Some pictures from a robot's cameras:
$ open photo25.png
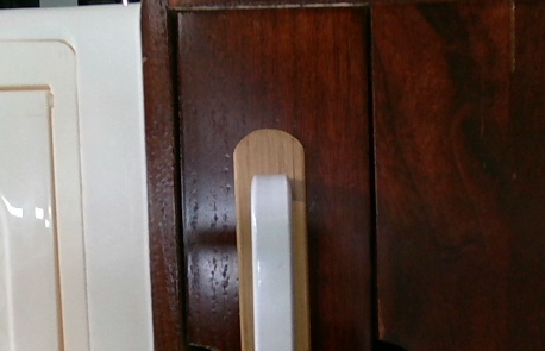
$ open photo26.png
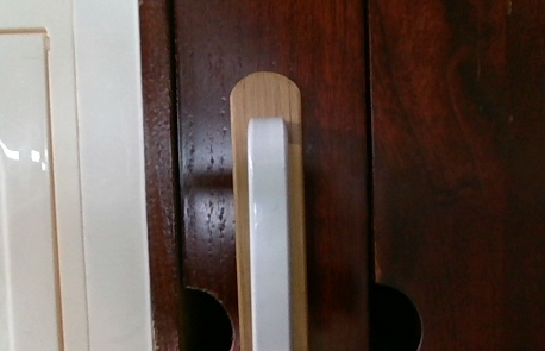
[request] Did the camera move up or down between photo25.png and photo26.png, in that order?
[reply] Down
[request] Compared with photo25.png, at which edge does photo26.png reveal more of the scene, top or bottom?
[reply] Bottom
